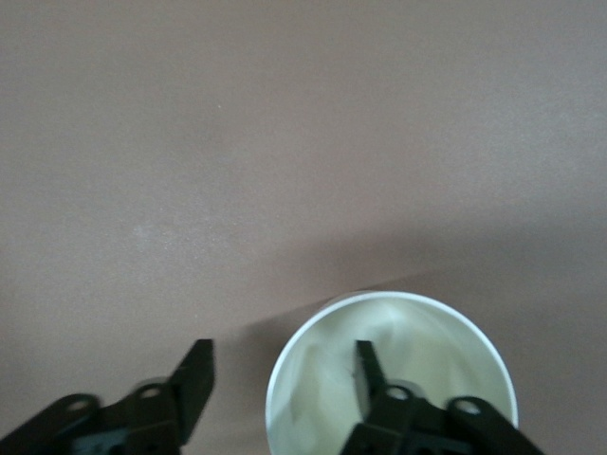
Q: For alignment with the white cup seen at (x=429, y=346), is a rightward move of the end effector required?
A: yes
